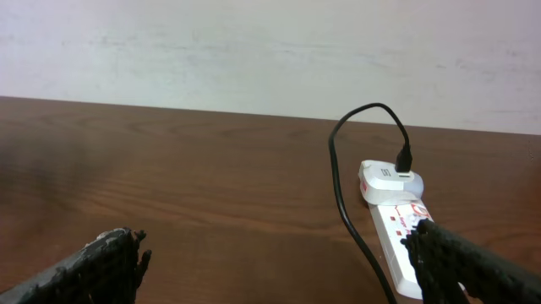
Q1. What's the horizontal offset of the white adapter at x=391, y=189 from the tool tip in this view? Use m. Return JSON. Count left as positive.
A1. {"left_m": -0.14}

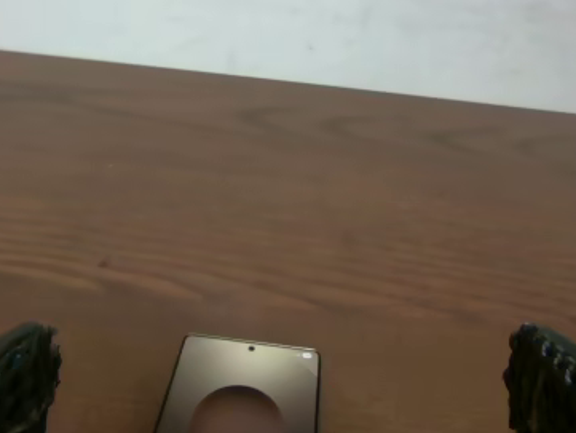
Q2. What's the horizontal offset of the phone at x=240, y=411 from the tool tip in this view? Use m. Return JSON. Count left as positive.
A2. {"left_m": 0.02}

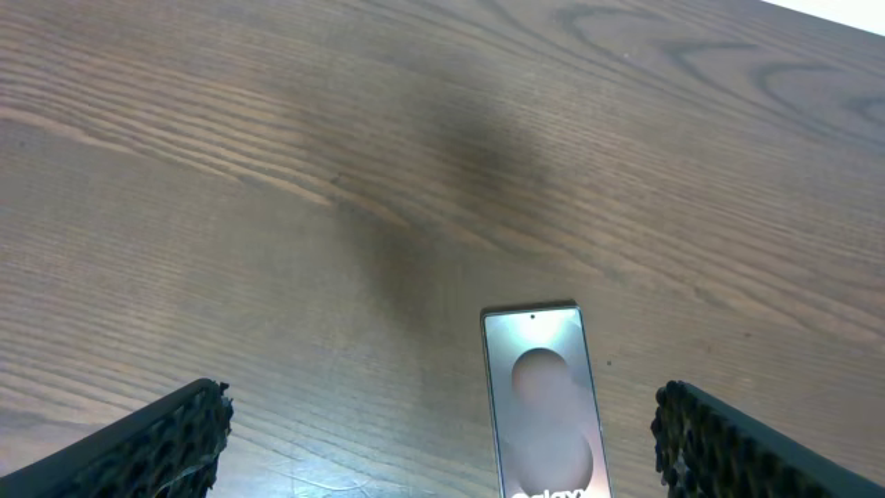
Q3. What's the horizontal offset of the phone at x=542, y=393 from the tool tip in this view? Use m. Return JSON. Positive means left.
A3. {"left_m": -0.07}

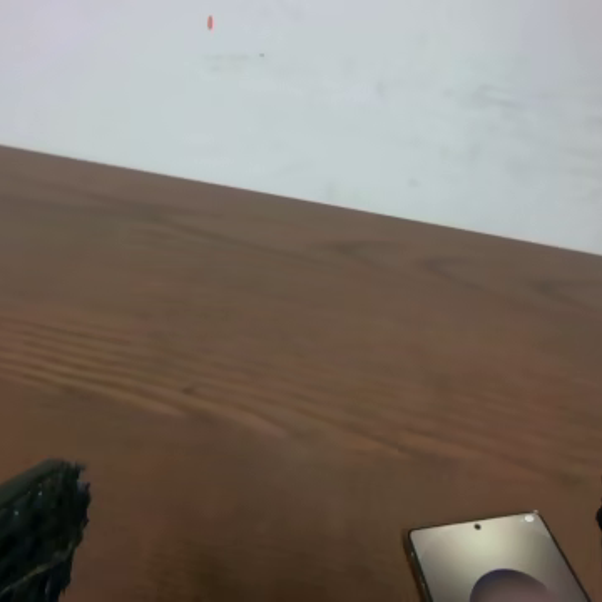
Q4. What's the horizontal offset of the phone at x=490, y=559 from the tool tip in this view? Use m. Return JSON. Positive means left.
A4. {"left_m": -0.07}

